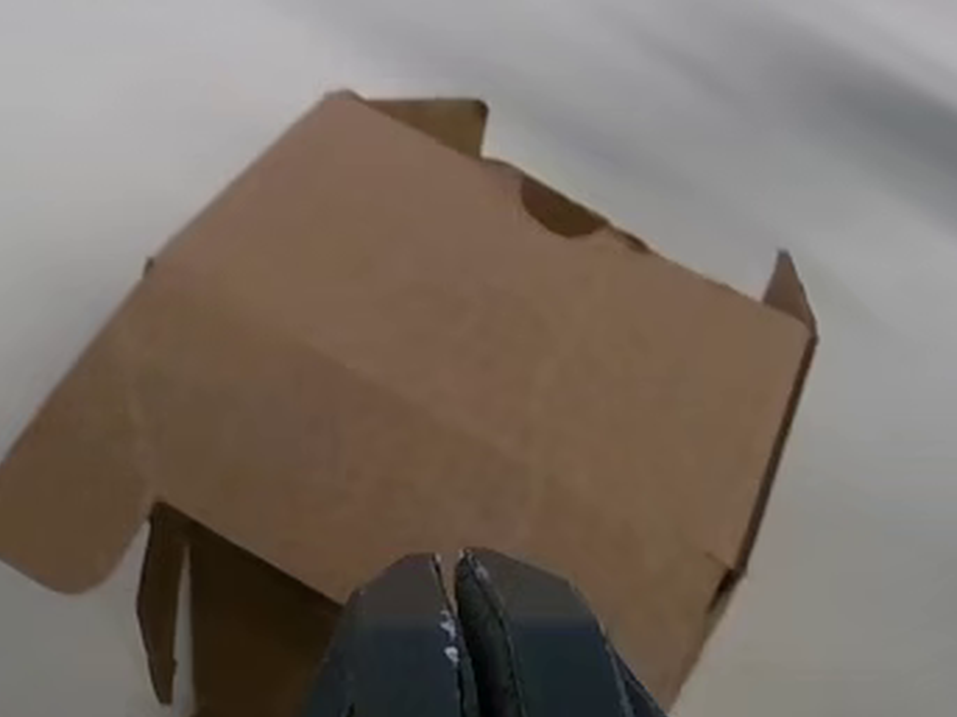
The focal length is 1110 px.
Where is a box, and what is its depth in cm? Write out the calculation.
Position in the image: (392, 350)
Edge pixels: (152, 263), (691, 665)
Size in pixels = √((691 - 152)² + (665 - 263)²) = 672 px
Real size ≈ 9.4 cm
Distance from the camera = focal length · real size / size in pixels = 1110 · 9.4 / 672 = 15.5 cm
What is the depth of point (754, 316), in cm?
19.5
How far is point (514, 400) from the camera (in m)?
0.169
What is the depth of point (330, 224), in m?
0.175
